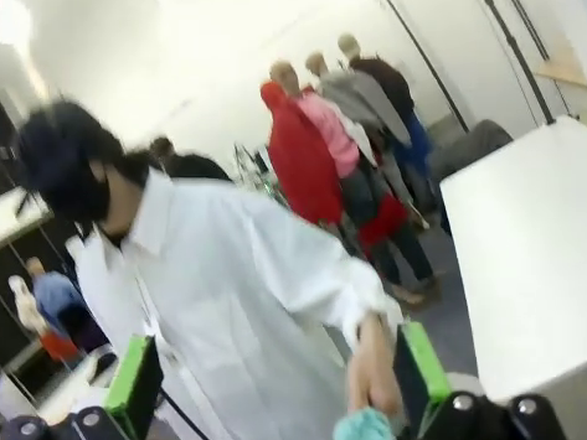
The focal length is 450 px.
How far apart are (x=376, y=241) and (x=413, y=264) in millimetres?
334

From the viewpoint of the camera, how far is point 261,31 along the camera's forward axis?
206.47 inches

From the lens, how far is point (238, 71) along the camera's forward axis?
5.464 m

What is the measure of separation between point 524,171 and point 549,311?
69.5 cm

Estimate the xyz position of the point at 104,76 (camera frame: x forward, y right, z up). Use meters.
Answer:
(5.725, -2.656, 2.049)

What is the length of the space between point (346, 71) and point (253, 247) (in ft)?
8.781

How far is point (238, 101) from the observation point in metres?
5.599

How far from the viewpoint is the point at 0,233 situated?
5657 mm

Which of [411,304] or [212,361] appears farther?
[411,304]

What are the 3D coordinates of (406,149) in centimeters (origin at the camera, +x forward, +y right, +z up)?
(334.8, 87.5, 53.9)

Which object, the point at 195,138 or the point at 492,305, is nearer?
the point at 492,305

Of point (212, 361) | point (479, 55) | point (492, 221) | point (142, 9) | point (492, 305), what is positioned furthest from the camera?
point (142, 9)

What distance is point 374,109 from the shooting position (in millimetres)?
3165

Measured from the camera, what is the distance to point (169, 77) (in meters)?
5.618

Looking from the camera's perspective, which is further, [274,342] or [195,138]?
[195,138]

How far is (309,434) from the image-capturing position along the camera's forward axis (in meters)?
0.758

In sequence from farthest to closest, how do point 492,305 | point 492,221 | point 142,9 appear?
point 142,9 > point 492,221 > point 492,305

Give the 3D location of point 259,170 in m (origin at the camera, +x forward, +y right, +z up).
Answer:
(5.118, -0.383, 0.571)

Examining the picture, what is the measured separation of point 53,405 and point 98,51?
5.164 meters

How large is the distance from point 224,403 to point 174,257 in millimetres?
272

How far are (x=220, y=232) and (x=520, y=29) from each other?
134.74 inches

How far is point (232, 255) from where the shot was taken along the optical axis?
73.8cm

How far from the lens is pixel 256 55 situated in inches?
210.97
